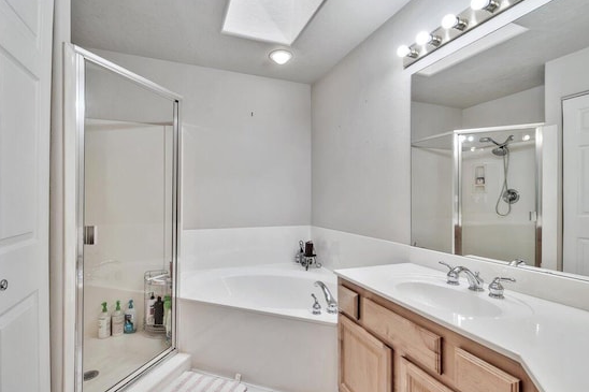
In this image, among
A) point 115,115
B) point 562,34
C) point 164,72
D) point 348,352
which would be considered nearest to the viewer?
point 562,34

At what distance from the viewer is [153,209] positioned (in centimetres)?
218

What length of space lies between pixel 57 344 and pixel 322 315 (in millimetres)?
1315

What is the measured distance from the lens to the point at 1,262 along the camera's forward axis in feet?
2.84

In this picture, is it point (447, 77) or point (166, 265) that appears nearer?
point (447, 77)

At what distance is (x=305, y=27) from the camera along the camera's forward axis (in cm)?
198

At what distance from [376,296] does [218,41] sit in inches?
84.2

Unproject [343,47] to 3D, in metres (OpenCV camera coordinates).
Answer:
(0.39, -1.19, 2.28)

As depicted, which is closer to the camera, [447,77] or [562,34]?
[562,34]

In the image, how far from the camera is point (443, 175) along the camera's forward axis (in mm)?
1626

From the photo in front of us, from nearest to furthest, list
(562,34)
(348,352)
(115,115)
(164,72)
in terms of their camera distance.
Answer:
1. (562,34)
2. (348,352)
3. (115,115)
4. (164,72)

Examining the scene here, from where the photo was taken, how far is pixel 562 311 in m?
0.99

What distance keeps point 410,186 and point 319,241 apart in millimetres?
1198

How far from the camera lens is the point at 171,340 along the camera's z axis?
1.98 metres

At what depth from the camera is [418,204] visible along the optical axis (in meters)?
1.75

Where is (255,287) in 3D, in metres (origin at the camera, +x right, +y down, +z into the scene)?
(-0.36, 0.83, 2.50)

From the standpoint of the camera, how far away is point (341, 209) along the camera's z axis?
2.47m

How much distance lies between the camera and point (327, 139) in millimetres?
2708

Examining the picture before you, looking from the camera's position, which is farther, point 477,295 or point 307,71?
point 307,71

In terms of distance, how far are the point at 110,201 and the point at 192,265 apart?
0.88 m

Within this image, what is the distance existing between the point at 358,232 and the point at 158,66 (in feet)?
7.39

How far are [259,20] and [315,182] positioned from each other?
4.92 feet

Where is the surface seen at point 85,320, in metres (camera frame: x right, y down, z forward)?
(-1.16, 0.70, 1.52)
